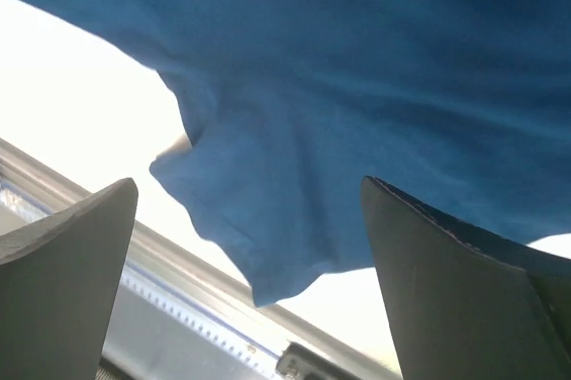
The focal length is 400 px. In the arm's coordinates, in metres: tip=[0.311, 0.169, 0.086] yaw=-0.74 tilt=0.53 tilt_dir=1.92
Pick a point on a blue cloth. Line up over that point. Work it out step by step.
Blue cloth: at (349, 51)
Going straight down, the gripper lands at: (316, 99)
Error right in the picture ≈ 0.013 m
Error up in the picture ≈ 0.028 m
Picture right, in the arm's axes = (cos(yaw), sin(yaw)) = (cos(-0.74), sin(-0.74)) = (0.738, -0.674)
Picture up, in the arm's axes = (-sin(yaw), cos(yaw)) = (0.674, 0.738)
Move = error right × picture right + error up × picture up = 0.013 × (0.738, -0.674) + 0.028 × (0.674, 0.738) = (0.028, 0.012) m
Target = tip + move = (0.311, 0.169) + (0.028, 0.012) = (0.339, 0.181) m
Length of the move = √(0.028² + 0.012²) = 0.030 m
Lined up to begin with (within 0.02 m)? 0.030 ≥ 0.02, so no
